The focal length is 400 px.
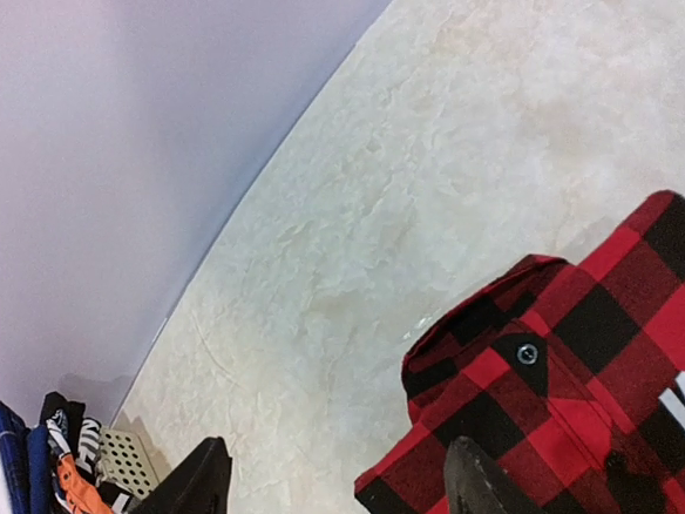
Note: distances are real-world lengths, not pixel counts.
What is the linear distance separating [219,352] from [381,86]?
36.1 centimetres

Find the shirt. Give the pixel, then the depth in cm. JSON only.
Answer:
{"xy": [574, 378], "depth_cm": 18.9}

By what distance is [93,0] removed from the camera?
11.76 inches

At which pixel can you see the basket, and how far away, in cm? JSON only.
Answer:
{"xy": [128, 461], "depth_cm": 40.2}

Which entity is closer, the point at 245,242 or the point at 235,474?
the point at 235,474

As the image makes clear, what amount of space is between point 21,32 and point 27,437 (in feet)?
1.394

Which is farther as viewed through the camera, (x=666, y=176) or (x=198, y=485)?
(x=666, y=176)

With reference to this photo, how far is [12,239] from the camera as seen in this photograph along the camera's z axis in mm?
352

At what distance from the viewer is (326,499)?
0.298 metres

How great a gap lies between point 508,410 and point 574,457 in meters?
0.048

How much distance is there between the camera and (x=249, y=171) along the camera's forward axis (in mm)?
518

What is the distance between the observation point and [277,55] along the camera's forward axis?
461 mm

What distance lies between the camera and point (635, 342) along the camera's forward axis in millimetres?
177

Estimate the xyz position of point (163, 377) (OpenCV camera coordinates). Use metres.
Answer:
(-0.236, 0.159, 0.476)

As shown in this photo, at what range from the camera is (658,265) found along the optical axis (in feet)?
0.592

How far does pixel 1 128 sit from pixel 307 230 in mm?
359

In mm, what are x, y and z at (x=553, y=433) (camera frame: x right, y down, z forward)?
(115, 96, 182)

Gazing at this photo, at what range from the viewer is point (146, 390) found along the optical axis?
48.8cm
